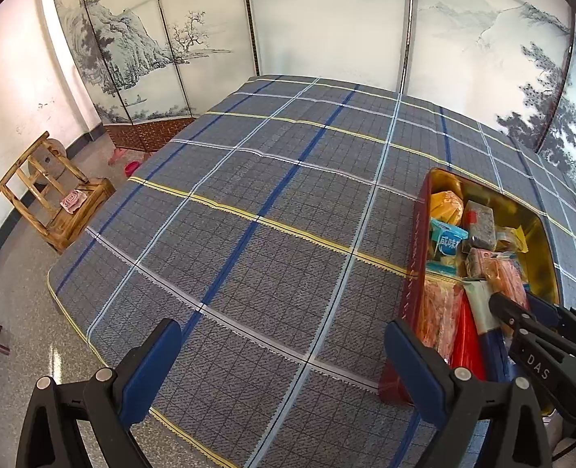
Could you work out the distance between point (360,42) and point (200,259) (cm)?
Around 74 cm

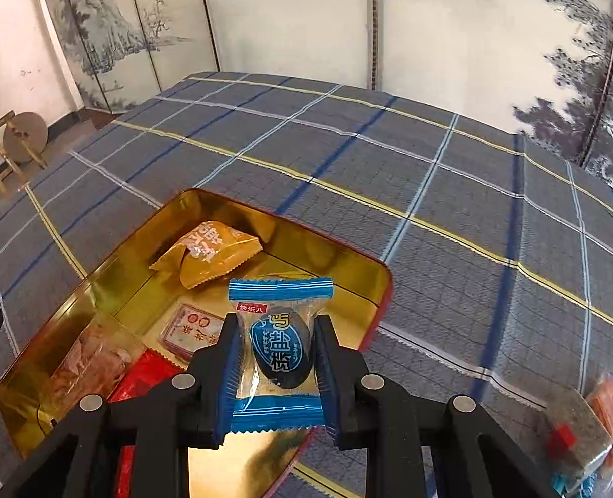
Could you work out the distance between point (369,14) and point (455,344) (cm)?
Around 64 cm

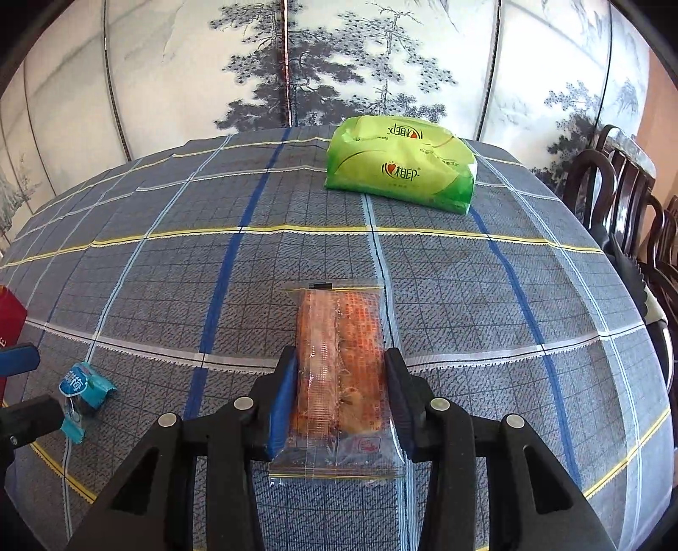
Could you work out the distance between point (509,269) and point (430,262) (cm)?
Around 7 cm

